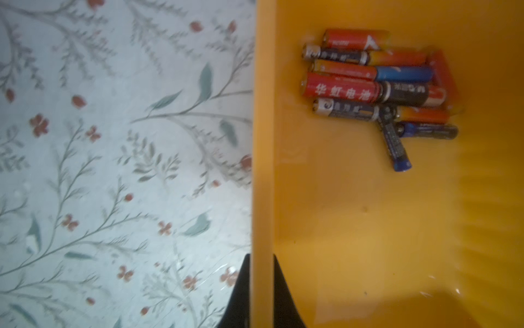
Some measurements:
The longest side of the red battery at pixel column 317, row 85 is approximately 5.2 cm.
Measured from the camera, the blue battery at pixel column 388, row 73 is 12.1 cm away.
